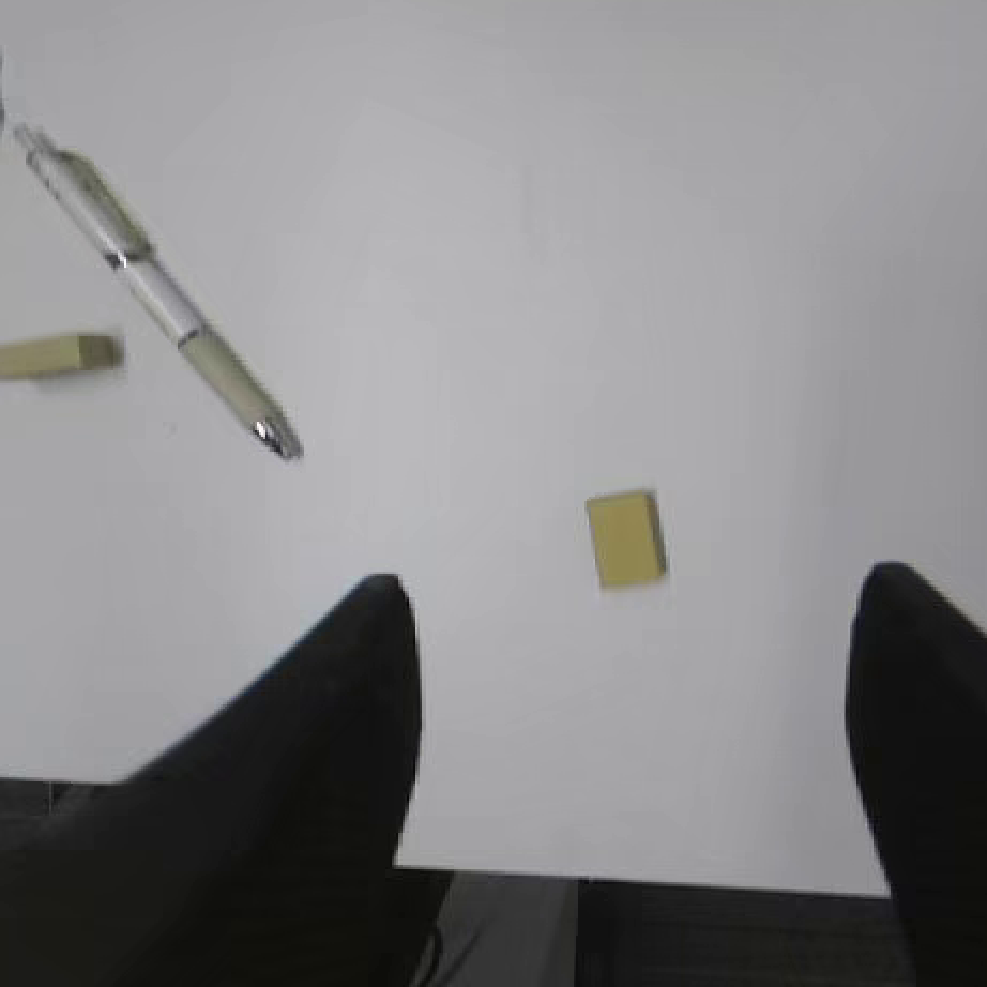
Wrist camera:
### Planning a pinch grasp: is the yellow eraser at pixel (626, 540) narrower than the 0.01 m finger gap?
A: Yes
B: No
B

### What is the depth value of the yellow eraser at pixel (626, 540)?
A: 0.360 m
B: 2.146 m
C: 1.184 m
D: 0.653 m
A

